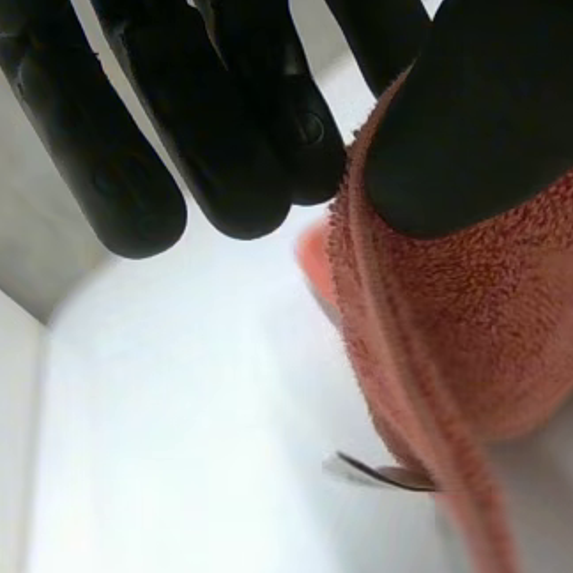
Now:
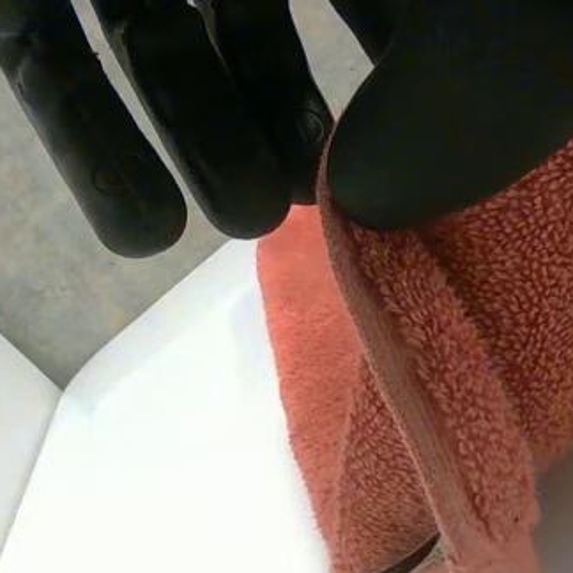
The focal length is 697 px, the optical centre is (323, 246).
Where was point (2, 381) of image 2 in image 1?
[1, 323]
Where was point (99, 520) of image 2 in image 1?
[121, 433]
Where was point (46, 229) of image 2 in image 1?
[25, 191]
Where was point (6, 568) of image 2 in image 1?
[44, 470]
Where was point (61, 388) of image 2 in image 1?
[43, 324]
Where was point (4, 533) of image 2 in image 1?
[32, 445]
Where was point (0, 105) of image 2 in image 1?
out of view
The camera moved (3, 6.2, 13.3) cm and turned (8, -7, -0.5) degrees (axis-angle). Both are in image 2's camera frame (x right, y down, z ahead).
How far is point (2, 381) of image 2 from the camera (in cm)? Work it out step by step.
Match in image 1: (1, 323)
Lens distortion: small
With the camera's turn undone = (1, 323) rotated by (-8, 7, 0.5) degrees = (92, 415)
Parallax in x = 92 - 2 = 90 px
Pixels from centre = 92 - 323 = -231 px
Depth = (focal length * move right - pixels from centre * move ahead) / parallax = (697 * 3 - (-231) * 13.3) / 90 = (2091 - (-3072.3)) / 90 = 5163.3 / 90 = 57.4 cm
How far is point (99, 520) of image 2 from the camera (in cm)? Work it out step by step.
Match in image 1: (121, 433)
Lens distortion: small
With the camera's turn undone = (121, 433) rotated by (-8, 7, 0.5) degrees = (201, 534)
Parallax in x = 201 - 99 = 102 px
Pixels from centre = 201 - 323 = -122 px
Depth = (focal length * move right - pixels from centre * move ahead) / parallax = (697 * 3 - (-122) * 13.3) / 102 = (2091 - (-1622.6)) / 102 = 3713.6 / 102 = 36.4 cm
